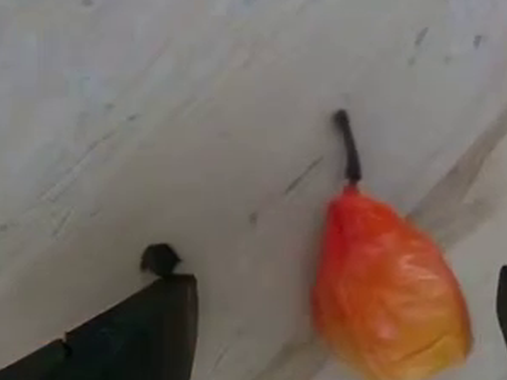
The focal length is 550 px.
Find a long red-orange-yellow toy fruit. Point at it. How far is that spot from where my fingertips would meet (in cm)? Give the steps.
Where the fingertips would meet: at (344, 286), depth ≈ 11.0 cm
Long red-orange-yellow toy fruit: at (388, 305), depth ≈ 9.4 cm
Forward = object depth − fingertip depth = 9.4 − 11.0 = -1.6 cm
Right of the fingertips ≈ 0.6 cm
Down from the fingertips ≈ 0.1 cm
Total distance = √(forward² + right² + down²) = √((-1.6)² + 0.6² + 0.1²) = 1.7 cm
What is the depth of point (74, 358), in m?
0.069
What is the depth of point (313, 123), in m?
0.112
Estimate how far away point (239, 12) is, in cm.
10.8
